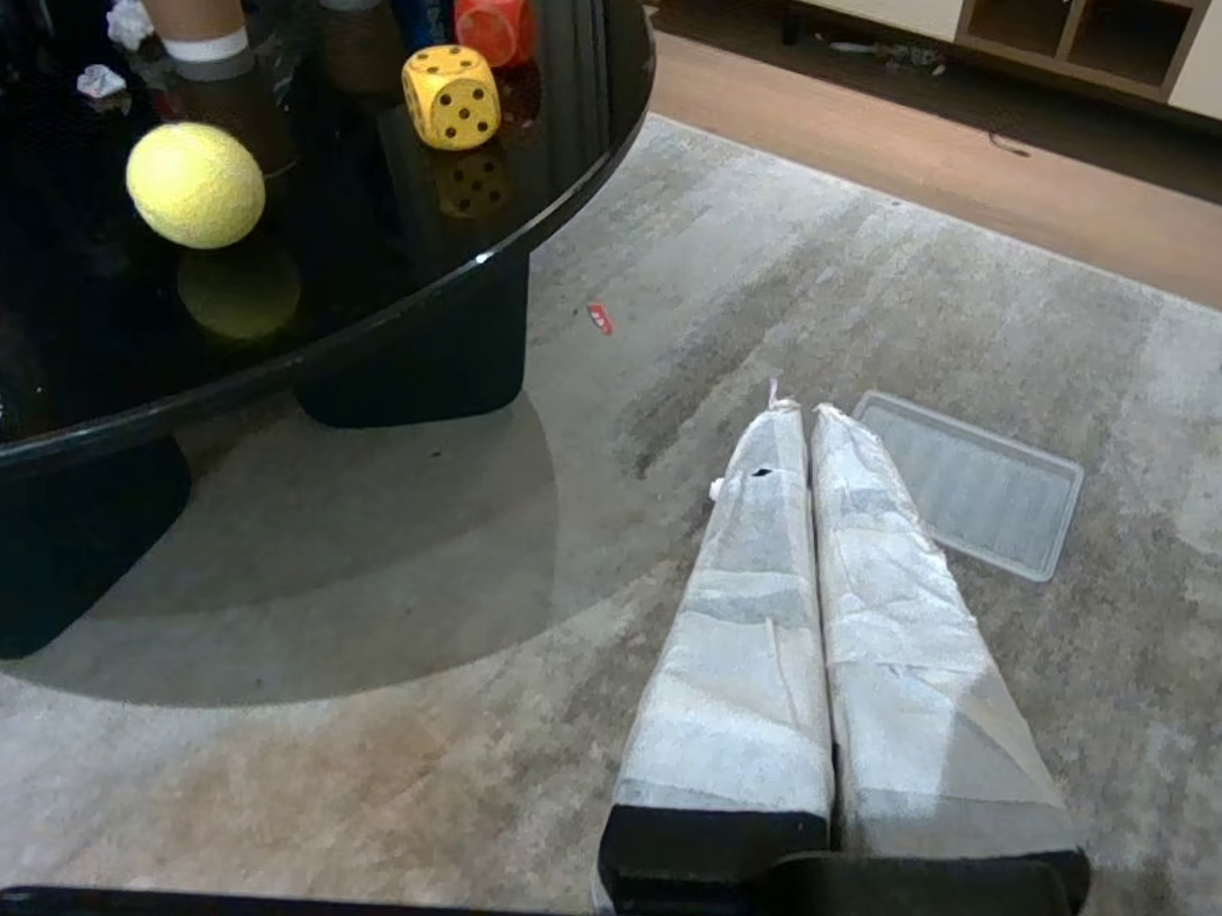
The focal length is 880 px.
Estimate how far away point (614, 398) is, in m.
1.054
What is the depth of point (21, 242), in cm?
48.3
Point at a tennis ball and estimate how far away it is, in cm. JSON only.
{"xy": [238, 285], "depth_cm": 46.0}
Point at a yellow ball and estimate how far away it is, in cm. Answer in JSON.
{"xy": [196, 185], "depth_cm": 45.5}
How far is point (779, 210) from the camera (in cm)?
134.7
